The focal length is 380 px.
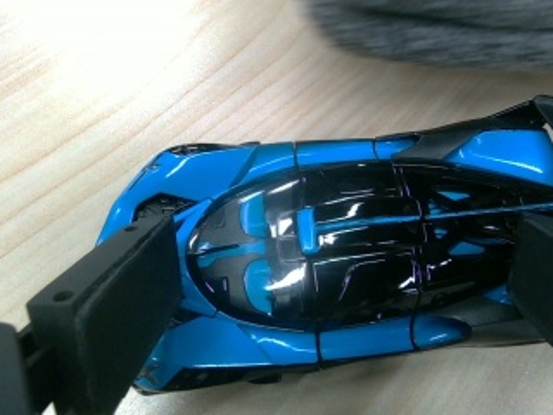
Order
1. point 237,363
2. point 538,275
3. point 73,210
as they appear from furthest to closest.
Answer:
point 73,210, point 237,363, point 538,275

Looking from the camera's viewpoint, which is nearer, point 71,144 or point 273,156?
point 273,156

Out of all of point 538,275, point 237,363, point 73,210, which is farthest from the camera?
point 73,210

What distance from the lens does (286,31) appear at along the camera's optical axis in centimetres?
16.4

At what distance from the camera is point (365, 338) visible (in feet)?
0.310

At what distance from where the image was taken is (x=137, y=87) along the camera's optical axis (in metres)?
0.154

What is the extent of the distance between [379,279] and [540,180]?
58 millimetres

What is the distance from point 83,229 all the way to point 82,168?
23mm

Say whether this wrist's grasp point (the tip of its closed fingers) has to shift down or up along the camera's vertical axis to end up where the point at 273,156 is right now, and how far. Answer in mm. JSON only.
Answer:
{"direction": "up", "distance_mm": 23}

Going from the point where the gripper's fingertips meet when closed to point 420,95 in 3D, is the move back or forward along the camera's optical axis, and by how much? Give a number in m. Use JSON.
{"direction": "forward", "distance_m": 0.038}

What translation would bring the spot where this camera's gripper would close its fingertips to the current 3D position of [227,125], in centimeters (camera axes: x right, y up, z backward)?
(-3.8, 3.9, -3.4)

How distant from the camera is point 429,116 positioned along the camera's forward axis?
0.146m

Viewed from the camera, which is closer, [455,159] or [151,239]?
[151,239]

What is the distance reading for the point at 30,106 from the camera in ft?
0.495

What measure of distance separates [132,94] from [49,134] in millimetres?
33

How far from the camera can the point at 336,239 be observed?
0.093m

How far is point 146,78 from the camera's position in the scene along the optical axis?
0.509 feet

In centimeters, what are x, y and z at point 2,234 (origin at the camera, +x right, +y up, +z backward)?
(-9.1, -0.9, -13.2)

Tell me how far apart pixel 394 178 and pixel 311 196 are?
2.3cm

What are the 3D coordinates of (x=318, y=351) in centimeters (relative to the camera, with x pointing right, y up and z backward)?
(1.1, -3.7, -9.4)

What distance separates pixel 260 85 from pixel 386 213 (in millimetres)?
85

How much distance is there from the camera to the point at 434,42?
0.121m

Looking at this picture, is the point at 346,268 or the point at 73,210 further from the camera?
the point at 73,210

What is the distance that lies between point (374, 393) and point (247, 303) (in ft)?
0.162

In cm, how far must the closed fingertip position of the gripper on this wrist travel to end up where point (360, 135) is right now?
4.9

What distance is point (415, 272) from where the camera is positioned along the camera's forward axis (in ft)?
0.299

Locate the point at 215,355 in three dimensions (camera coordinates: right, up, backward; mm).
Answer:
(-15, -37, -95)
